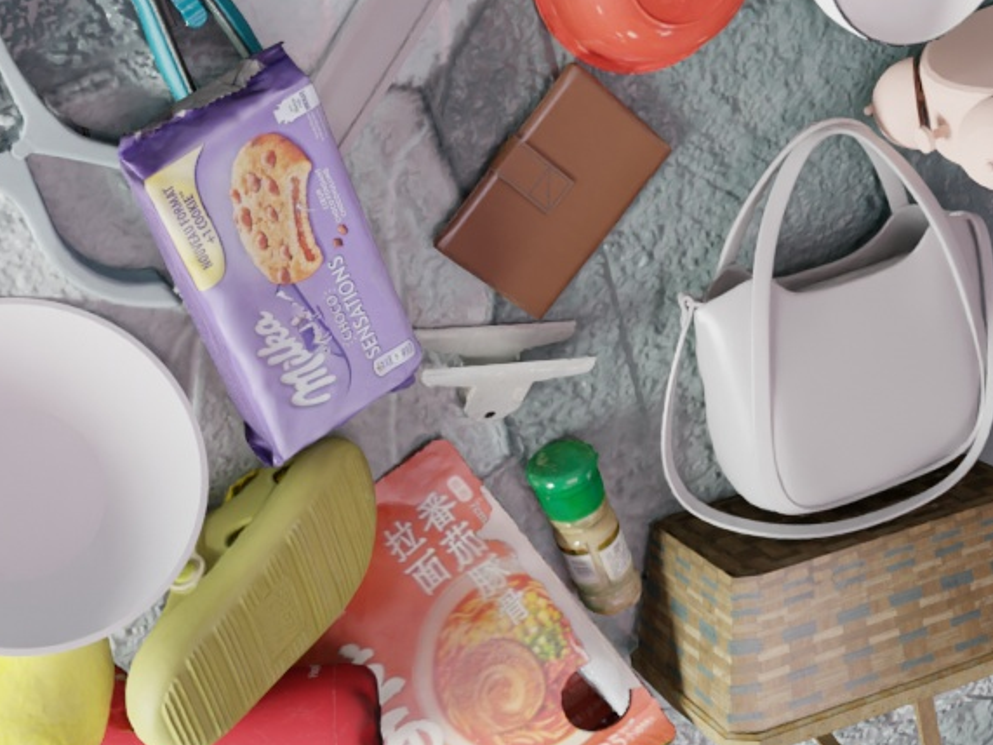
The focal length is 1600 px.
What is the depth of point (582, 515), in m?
0.91
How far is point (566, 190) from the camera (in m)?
0.85
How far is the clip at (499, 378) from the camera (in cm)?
87.9
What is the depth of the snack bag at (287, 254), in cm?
76.7
